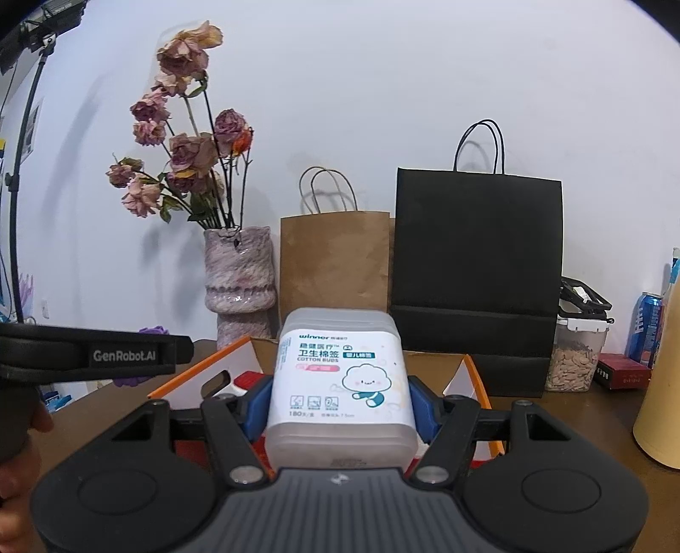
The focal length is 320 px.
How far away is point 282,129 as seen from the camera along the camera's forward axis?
0.545m

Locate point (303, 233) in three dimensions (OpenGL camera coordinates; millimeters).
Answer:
(-66, 127, -533)

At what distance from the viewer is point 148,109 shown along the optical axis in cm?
34.4

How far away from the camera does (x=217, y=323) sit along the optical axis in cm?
55.2

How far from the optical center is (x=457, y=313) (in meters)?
0.422

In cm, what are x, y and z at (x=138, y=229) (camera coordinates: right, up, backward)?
(-54.4, 20.9, -70.4)

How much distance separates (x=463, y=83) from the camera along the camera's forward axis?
0.432 metres

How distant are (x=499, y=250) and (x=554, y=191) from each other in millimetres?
126

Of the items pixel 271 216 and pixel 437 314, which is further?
pixel 271 216

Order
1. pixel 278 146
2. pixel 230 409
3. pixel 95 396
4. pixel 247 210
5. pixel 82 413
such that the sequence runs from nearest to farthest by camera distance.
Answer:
pixel 230 409 → pixel 82 413 → pixel 95 396 → pixel 278 146 → pixel 247 210

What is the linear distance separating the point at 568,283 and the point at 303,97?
0.582m

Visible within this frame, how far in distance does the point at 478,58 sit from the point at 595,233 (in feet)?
1.267

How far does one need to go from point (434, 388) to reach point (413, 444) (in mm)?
337

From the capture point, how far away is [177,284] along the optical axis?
0.696 m

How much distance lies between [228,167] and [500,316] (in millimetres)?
461

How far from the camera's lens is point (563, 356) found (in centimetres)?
39.4

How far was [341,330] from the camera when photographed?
145mm

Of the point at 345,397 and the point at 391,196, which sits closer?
the point at 345,397

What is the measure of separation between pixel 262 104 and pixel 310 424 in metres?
0.653

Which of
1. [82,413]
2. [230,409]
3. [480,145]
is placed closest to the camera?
[230,409]

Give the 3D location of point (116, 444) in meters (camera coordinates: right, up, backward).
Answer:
(-0.054, -0.033, -0.056)

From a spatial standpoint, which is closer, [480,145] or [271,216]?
[480,145]

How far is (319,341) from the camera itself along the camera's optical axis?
0.450 feet
